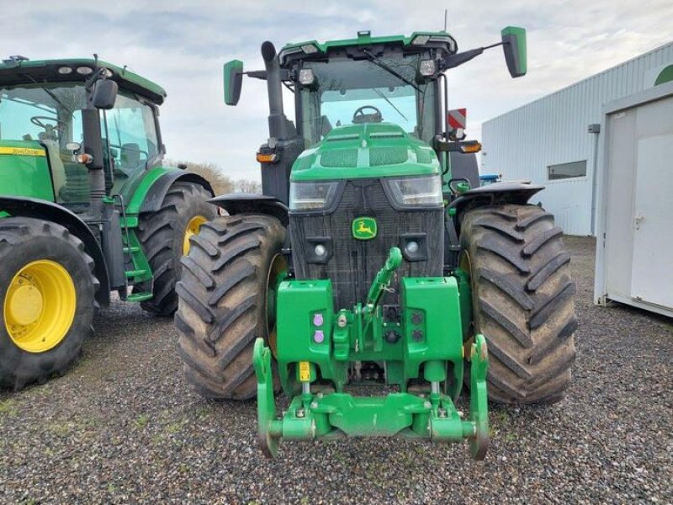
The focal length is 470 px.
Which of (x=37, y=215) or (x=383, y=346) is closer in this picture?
(x=383, y=346)

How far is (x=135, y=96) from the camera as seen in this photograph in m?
5.74

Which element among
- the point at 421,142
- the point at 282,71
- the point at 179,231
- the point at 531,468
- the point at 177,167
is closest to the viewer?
the point at 531,468

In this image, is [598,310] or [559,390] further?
[598,310]

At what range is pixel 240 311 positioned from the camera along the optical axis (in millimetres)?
2707

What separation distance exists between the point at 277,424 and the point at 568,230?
50.4 feet

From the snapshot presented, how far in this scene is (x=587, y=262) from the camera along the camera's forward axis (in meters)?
9.77

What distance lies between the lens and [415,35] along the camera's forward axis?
3.49m

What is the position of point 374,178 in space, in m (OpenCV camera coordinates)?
(0.20, -0.40, 2.52)

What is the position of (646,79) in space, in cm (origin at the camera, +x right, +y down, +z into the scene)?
(708, -395, 1083)

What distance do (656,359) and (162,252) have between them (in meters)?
4.91

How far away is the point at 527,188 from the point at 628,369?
1918mm

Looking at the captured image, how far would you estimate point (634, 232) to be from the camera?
5.49m

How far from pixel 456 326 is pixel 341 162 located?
1081 millimetres

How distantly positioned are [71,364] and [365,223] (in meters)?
3.16

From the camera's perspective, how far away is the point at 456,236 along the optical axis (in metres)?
3.67

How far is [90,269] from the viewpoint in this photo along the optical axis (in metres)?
4.08

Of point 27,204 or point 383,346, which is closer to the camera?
point 383,346

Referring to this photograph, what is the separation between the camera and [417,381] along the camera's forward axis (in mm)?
2467

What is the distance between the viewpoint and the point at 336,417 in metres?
2.18

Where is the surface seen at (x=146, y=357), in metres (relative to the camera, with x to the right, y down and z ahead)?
(-1.76, 0.97, 4.40)

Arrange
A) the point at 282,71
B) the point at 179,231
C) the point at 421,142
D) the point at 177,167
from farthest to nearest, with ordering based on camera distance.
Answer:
the point at 177,167, the point at 179,231, the point at 282,71, the point at 421,142

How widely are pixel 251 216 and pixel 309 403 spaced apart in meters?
1.40
